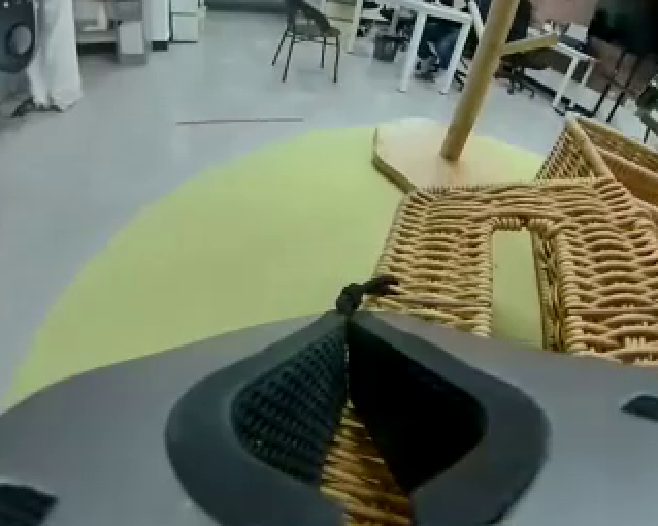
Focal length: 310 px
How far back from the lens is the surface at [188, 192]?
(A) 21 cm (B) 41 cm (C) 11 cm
A

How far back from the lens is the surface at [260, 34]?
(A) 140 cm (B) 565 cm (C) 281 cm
C

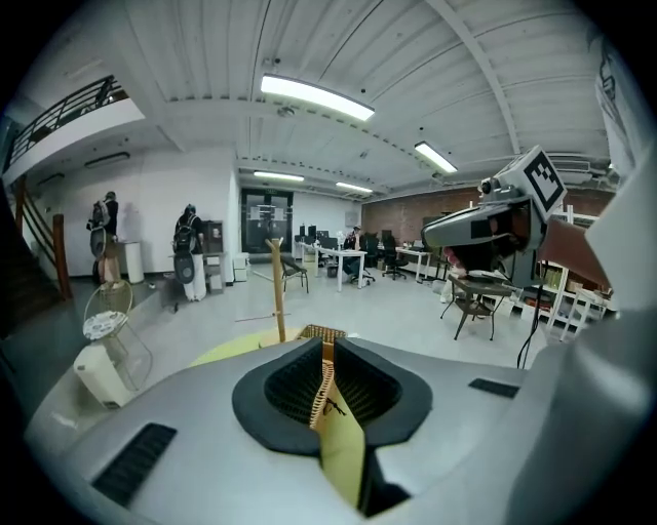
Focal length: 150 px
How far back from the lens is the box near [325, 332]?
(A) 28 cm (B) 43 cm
B

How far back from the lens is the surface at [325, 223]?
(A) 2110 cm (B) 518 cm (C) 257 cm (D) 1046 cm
B

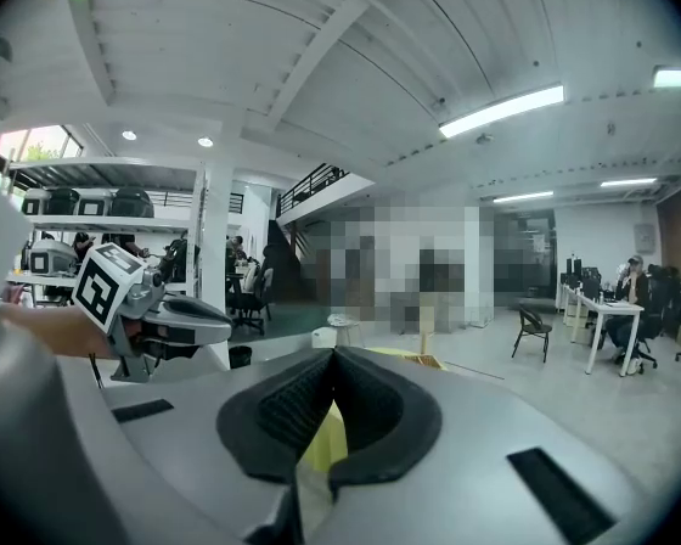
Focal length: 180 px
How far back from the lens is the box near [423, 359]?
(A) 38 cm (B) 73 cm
B

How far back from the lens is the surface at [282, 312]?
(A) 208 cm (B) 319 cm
B

